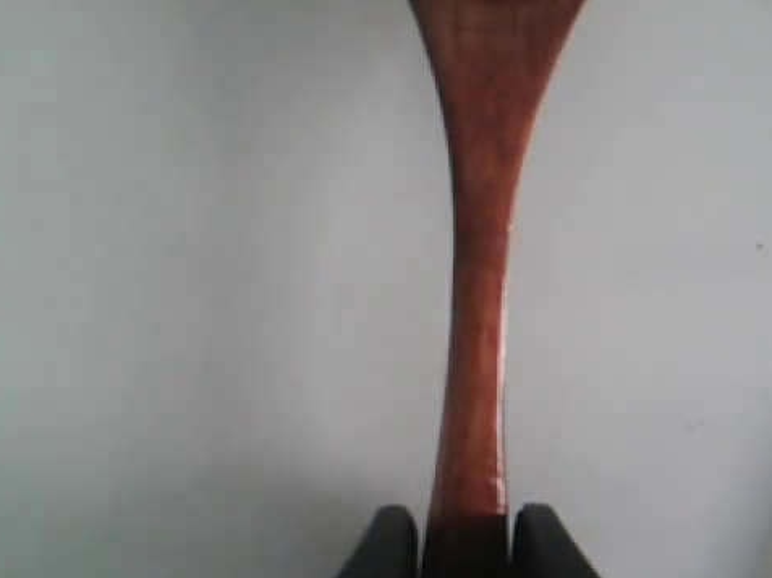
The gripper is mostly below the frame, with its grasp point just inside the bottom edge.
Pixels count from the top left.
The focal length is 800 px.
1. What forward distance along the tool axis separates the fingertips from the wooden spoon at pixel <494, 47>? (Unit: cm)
1.0 centimetres
